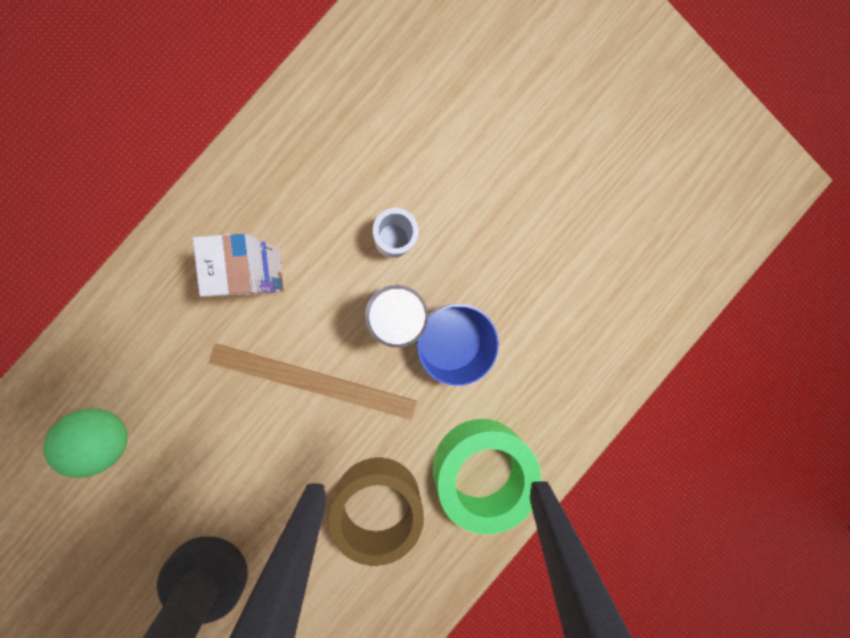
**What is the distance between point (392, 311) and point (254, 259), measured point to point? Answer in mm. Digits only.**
128

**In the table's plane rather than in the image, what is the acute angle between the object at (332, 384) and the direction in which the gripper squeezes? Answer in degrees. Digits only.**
18

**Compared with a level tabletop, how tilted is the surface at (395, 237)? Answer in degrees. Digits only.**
0

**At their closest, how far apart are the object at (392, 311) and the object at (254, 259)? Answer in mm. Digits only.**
93

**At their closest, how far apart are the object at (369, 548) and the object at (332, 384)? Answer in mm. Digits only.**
52

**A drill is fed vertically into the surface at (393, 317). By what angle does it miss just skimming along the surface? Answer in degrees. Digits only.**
90

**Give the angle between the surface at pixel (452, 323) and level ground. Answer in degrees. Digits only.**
0

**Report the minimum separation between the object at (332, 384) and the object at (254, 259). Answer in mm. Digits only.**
60

